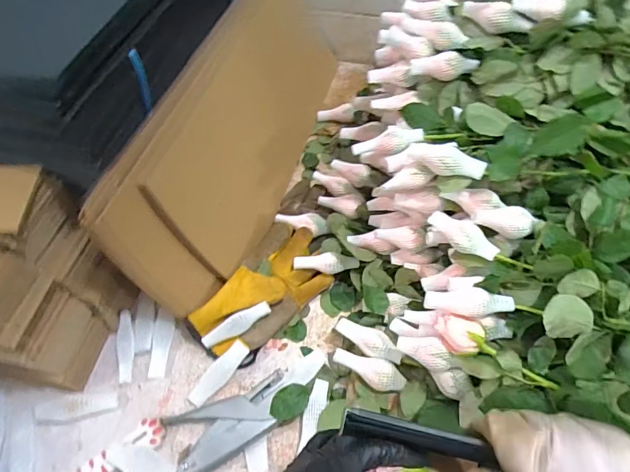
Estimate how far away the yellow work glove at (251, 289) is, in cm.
56.8
